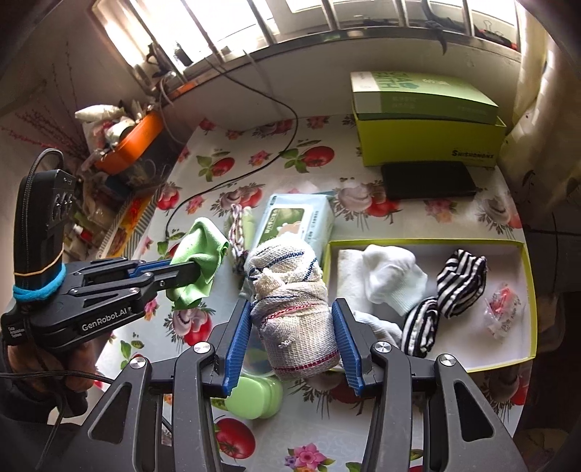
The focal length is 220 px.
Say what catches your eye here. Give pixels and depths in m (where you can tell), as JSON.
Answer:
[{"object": "rolled woven towel", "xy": [291, 309], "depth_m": 0.104}, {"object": "box", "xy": [528, 291]}]

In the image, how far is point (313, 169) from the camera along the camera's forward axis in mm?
406

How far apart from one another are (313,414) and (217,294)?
231 mm

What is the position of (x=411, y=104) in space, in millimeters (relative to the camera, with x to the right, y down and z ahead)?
(174, -204, 237)

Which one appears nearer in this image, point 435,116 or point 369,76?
point 435,116

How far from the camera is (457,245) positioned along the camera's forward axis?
220mm

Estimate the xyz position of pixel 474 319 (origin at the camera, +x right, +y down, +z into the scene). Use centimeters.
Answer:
(22.1, 8.7, 18.9)

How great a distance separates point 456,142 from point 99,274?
1.620 feet

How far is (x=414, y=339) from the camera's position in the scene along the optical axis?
18.1 cm

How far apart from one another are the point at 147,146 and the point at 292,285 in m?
0.689

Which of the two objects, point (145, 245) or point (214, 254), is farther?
point (145, 245)

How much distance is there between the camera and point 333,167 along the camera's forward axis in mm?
392

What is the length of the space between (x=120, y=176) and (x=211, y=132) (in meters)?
0.392

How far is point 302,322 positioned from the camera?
0.334 feet

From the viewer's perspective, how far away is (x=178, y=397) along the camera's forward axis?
0.051m

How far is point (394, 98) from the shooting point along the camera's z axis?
239mm

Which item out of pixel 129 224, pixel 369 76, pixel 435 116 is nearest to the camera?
pixel 435 116

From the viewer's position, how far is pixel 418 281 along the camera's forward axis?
216 millimetres
